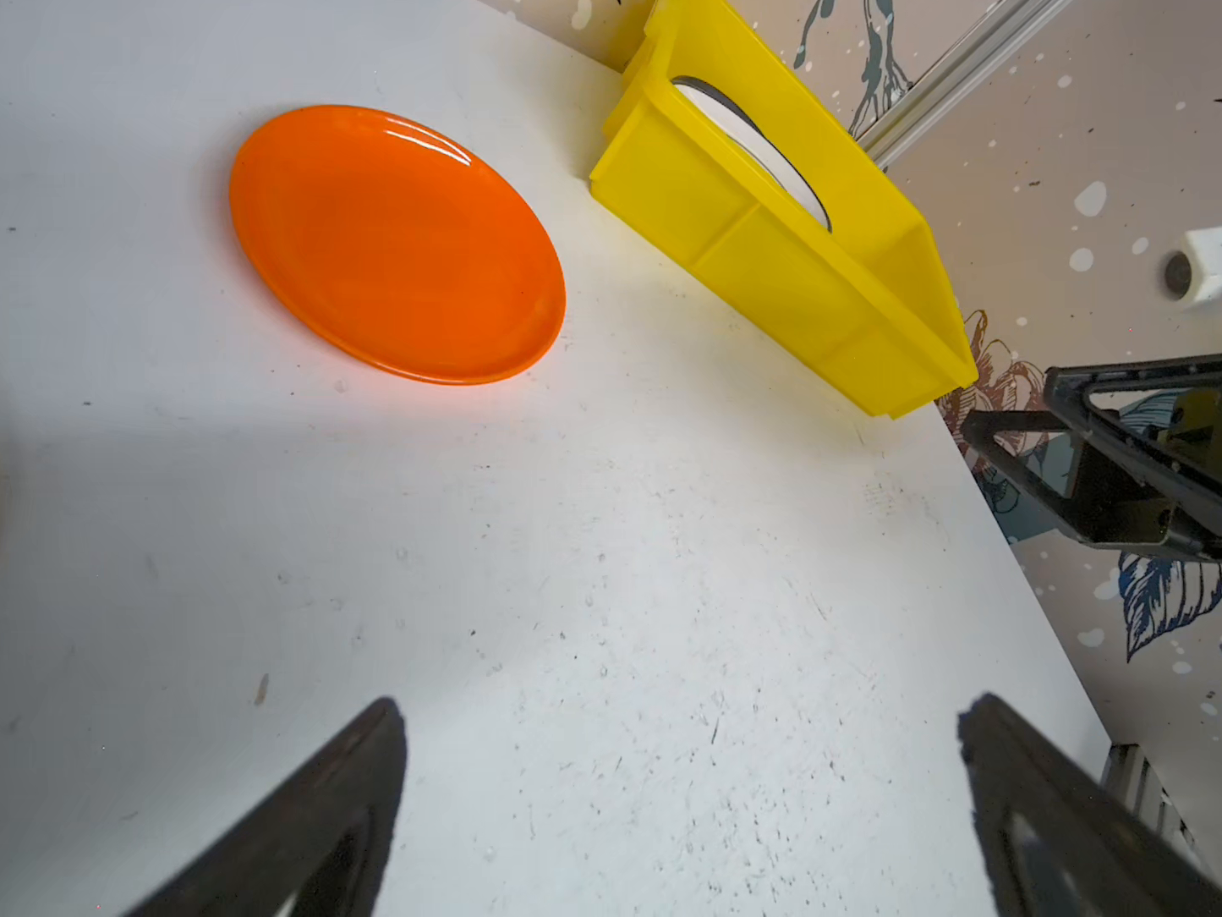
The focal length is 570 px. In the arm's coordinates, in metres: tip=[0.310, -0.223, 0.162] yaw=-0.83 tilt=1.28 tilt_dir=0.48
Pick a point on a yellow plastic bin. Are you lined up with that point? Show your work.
Yellow plastic bin: at (846, 294)
Where the gripper would land if lowered straight down: (387, 819)
Offset right in the image ≈ 0.215 m
Offset up in the image ≈ 0.322 m
Image right, in the arm's axes = (cos(yaw), sin(yaw)) = (cos(-0.83), sin(-0.83)) = (0.675, -0.738)
Image up, in the arm's axes = (-sin(yaw), cos(yaw)) = (0.738, 0.675)
Move = offset right × image right + offset up × image up = 0.215 × (0.675, -0.738) + 0.322 × (0.738, 0.675) = (0.383, 0.059) m
Goal = tip + move = (0.310, -0.223) + (0.383, 0.059) = (0.693, -0.164) m
Distance to move = √(0.383² + 0.059²) = 0.388 m
Lined up (within 0.02 m)? 0.388 ≥ 0.02, so no
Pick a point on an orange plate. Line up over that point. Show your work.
Orange plate: at (395, 242)
Where the gripper would land if lowered straight down: (387, 819)
Offset right in the image ≈ -0.070 m
Offset up in the image ≈ 0.215 m
Image right, in the arm's axes = (cos(yaw), sin(yaw)) = (cos(-0.83), sin(-0.83)) = (0.675, -0.738)
Image up, in the arm's axes = (-sin(yaw), cos(yaw)) = (0.738, 0.675)
Move = offset right × image right + offset up × image up = -0.070 × (0.675, -0.738) + 0.215 × (0.738, 0.675) = (0.111, 0.197) m
Goal = tip + move = (0.310, -0.223) + (0.111, 0.197) = (0.421, -0.026) m
Distance to move = √(0.111² + 0.197²) = 0.226 m
Already lined up (within 0.02 m)? 0.226 ≥ 0.02, so no
